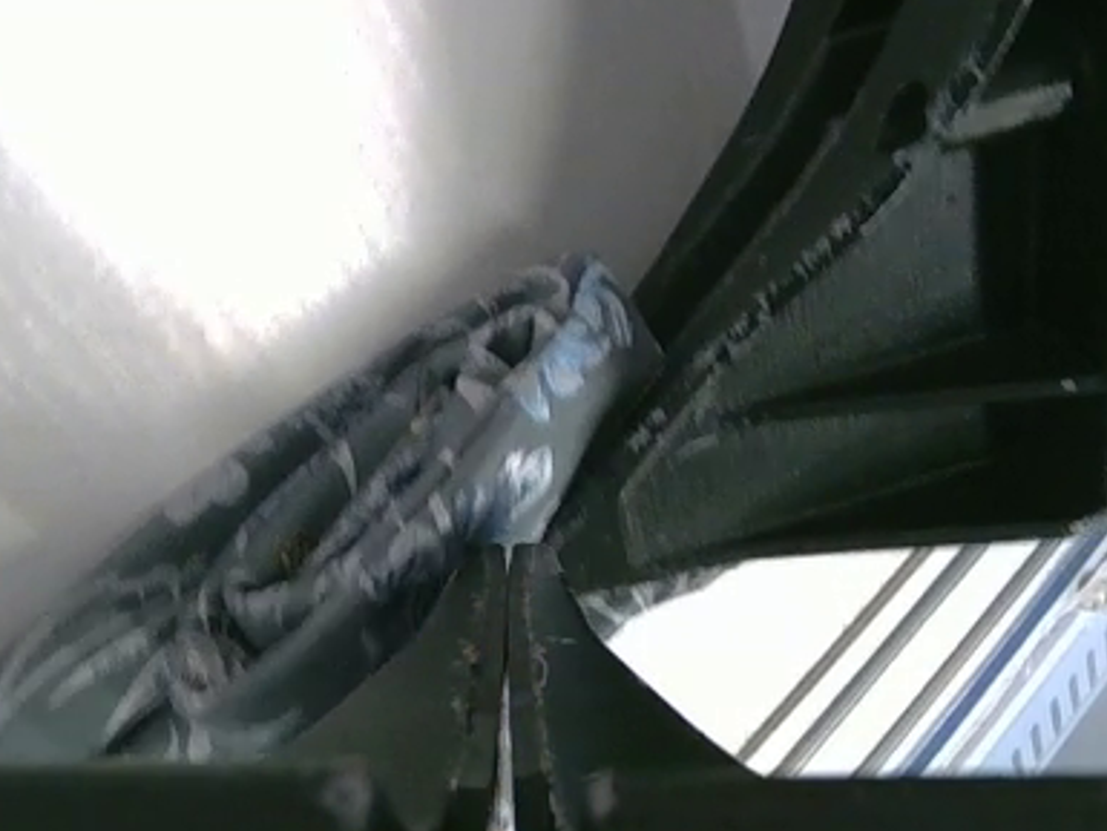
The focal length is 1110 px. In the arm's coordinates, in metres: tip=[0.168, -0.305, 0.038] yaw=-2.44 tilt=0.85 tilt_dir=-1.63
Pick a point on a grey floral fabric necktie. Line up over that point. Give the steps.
Grey floral fabric necktie: pixel (294, 567)
Going straight down, the gripper lands at: (397, 504)
Offset right in the image ≈ -0.028 m
Offset up in the image ≈ 0.004 m
Image right, in the arm's axes = (cos(yaw), sin(yaw)) = (cos(-2.44), sin(-2.44)) = (-0.764, -0.645)
Image up, in the arm's axes = (-sin(yaw), cos(yaw)) = (0.645, -0.764)
Move = offset right * image right + offset up * image up = -0.028 * (-0.764, -0.645) + 0.004 * (0.645, -0.764) = (0.024, 0.015) m
New position = tip + move = (0.168, -0.305) + (0.024, 0.015) = (0.192, -0.290) m
Length of the move = sqrt(0.024^2 + 0.015^2) = 0.028 m
Lined up already (within 0.02 m)? 0.028 >= 0.02, so no
